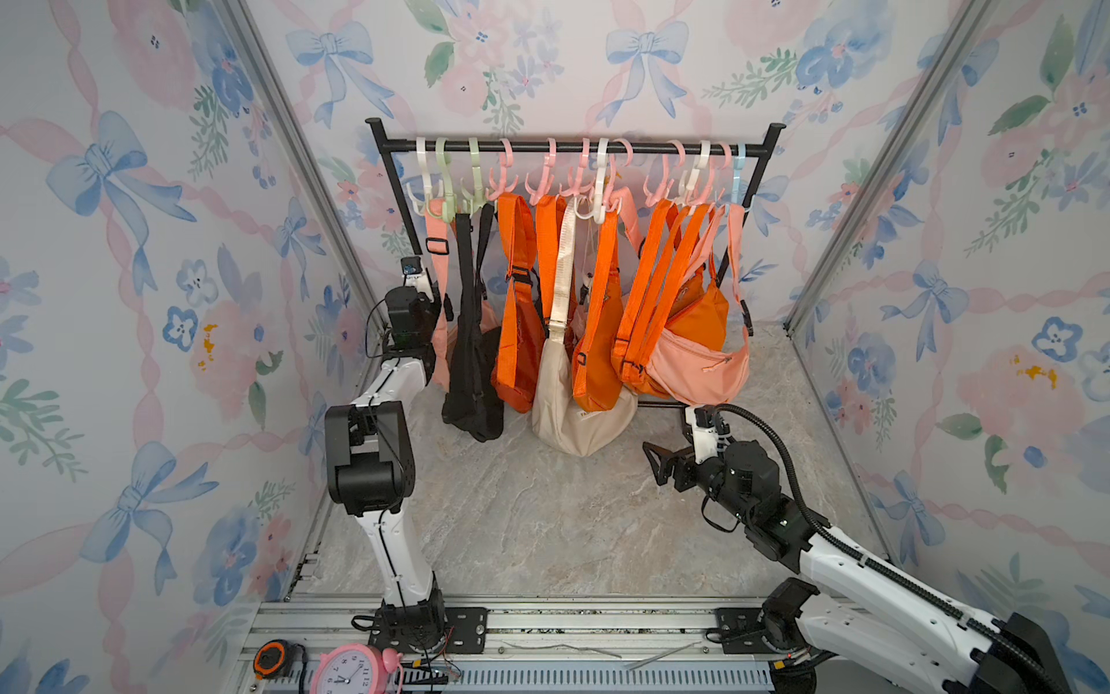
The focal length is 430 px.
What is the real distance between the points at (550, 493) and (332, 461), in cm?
49.3
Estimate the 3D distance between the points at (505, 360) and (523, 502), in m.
0.305
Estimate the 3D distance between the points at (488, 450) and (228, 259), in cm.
59.5
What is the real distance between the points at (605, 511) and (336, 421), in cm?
56.6
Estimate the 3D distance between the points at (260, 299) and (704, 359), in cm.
88.9
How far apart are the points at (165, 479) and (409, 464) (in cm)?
33.1
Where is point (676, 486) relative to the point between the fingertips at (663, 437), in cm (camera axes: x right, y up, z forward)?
0.1, -6.9, -8.0
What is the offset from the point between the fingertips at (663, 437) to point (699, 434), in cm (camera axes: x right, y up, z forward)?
3.2, 2.2, -10.7
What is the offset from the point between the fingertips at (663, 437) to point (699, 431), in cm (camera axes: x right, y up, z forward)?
3.2, 2.7, -10.9
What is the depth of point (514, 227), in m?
0.753
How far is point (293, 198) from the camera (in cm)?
88.8
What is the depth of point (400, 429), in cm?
54.4
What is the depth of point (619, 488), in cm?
93.0
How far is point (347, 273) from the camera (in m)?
1.087
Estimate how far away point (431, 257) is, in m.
0.805
